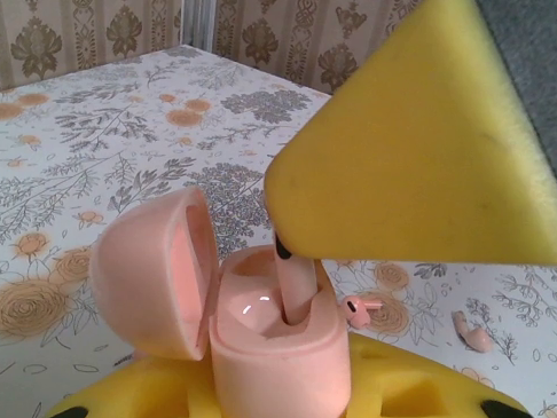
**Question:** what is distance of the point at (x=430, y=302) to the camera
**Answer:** 320mm

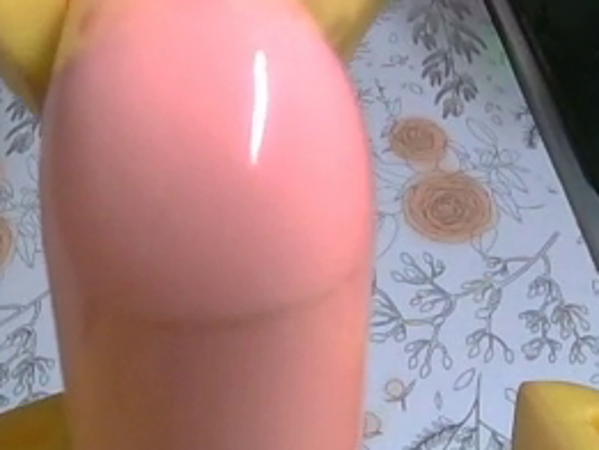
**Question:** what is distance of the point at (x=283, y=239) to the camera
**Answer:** 64mm

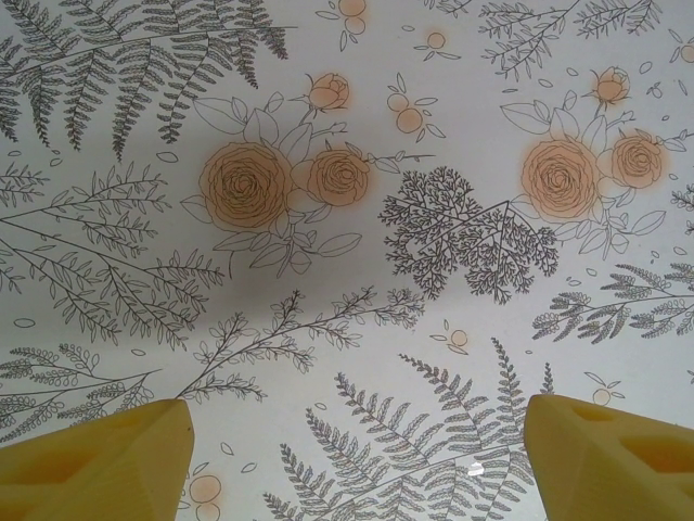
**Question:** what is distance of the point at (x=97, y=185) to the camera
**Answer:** 180mm

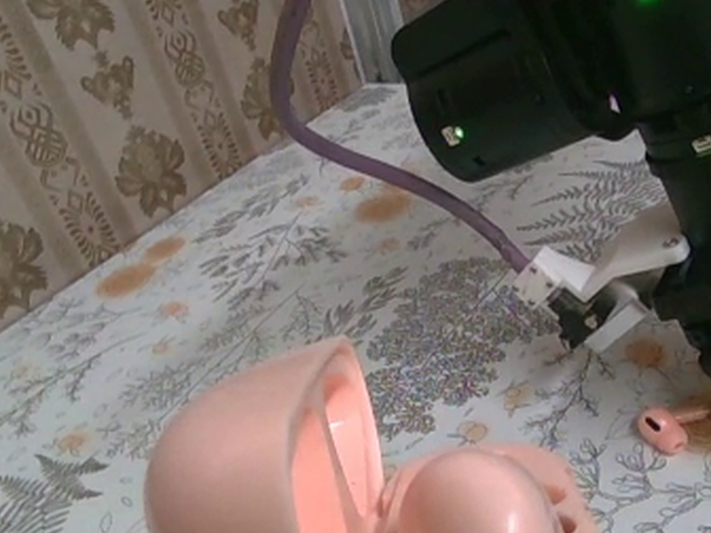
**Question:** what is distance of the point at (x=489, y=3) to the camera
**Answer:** 286mm

